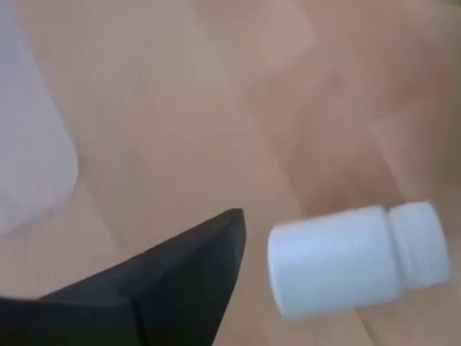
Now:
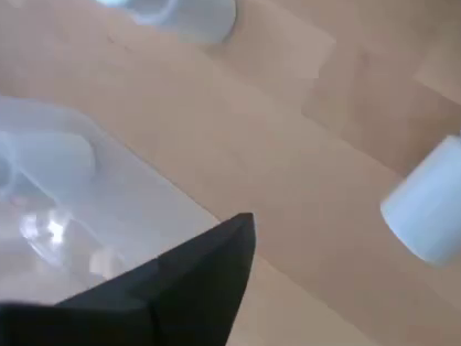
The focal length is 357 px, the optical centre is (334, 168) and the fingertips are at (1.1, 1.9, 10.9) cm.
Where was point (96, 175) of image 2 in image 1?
out of view
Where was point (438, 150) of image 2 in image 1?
[359, 211]
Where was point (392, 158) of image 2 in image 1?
[306, 192]
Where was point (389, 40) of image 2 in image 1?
[367, 80]
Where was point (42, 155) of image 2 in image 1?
out of view
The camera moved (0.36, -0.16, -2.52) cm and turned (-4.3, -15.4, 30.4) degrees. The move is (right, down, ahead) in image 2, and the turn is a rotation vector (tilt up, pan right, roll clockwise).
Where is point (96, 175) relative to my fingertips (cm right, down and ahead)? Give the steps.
Match in image 1: out of view, so can't triangulate
Depth by eye ≈ 27.1 cm
Right of the camera ≈ -18.3 cm
Down from the camera ≈ 0.6 cm
Offset = (right, down, depth) − fingertips = (-18.3, 0.6, 27.1) − (1.1, 1.9, 10.9) = (-19.4, -1.3, 16.2) cm
Between the fingers? no
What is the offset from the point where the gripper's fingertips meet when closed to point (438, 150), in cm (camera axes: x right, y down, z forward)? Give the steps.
Match in image 1: (359, 211)
Lens distortion: small
Without the rotation = (359, 211) rotated by (4.3, 15.4, -30.4) degrees = (468, 141)
Shift in x = 468 − 438 = 30 px
Pixels from centre = 468 − 334 = 134 px
Depth = (focal length × move right − pixels from centre × move ahead) ÷ shift = (357 × 0.36 − 134 × (-2.52)) ÷ 30 = (128.52 − (-337.68)) ÷ 30 = 466.2 ÷ 30 = 15.5 cm
Right of the camera = (x − centre x) × depth ÷ focal length = (438 − 334) × 15.5 ÷ 357 = 4.5 cm
Down from the camera = (y − centre y) × depth ÷ focal length = (150 − 168) × 15.5 ÷ 357 = -0.8 cm
Offset = (right, down, depth) − fingertips = (4.5, -0.8, 15.5) − (1.1, 1.9, 10.9) = (3.4, -2.7, 4.6) cm
Between the fingers? no
